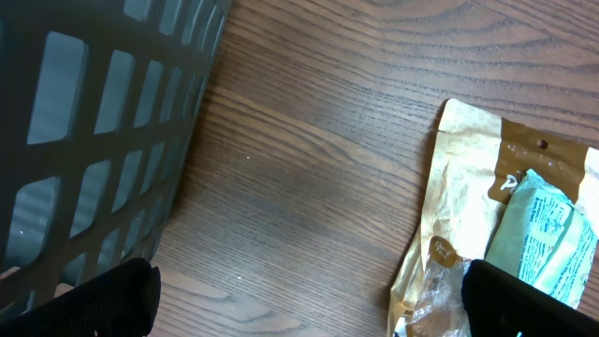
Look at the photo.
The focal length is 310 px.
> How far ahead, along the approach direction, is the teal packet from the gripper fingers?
8.2 centimeters
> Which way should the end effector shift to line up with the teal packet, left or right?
right
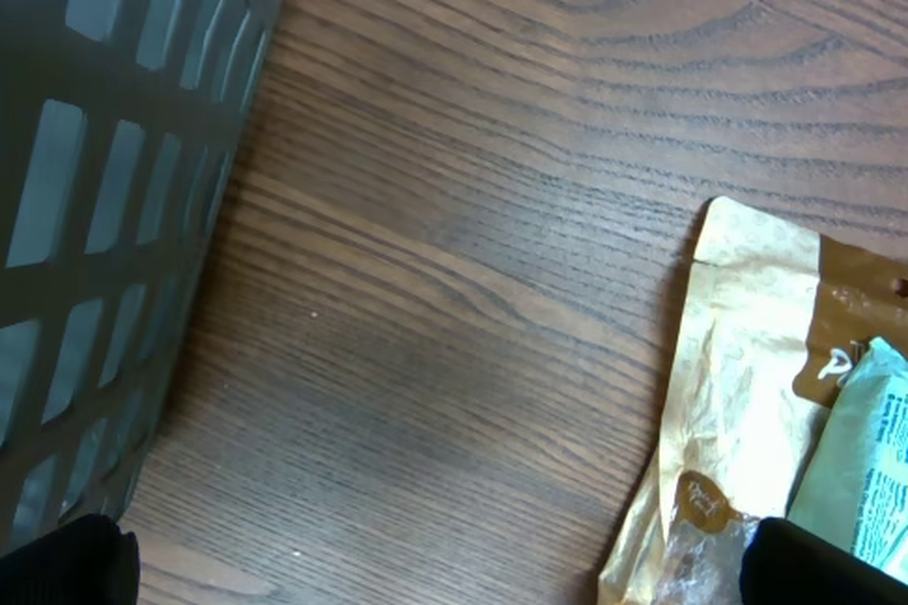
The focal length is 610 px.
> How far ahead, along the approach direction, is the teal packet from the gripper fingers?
8.2 centimeters
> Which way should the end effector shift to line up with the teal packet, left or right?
right
